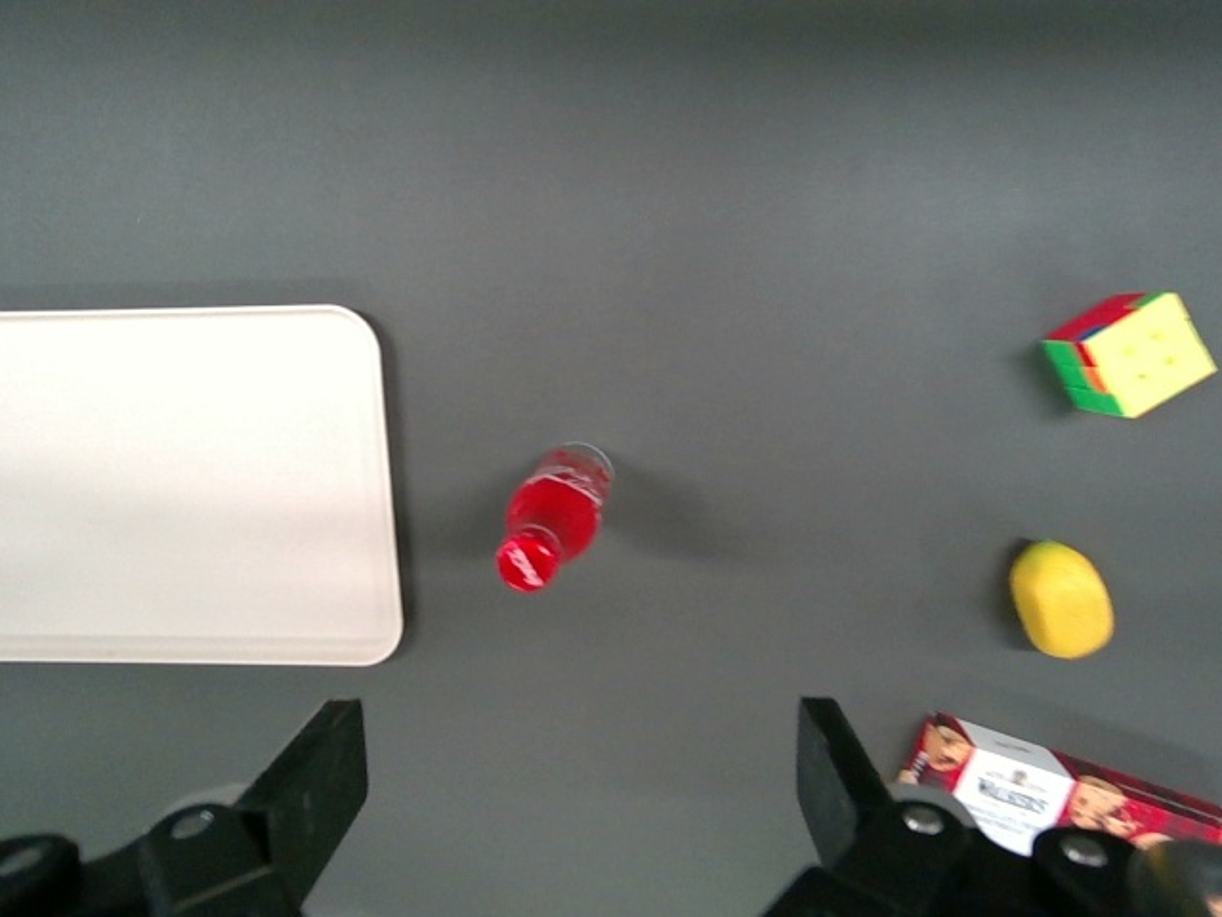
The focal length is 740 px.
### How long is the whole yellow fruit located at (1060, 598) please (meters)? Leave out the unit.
0.081

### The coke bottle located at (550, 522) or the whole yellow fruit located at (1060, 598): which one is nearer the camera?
coke bottle

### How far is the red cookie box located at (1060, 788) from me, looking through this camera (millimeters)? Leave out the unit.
514

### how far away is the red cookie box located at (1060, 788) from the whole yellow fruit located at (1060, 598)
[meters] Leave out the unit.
0.145

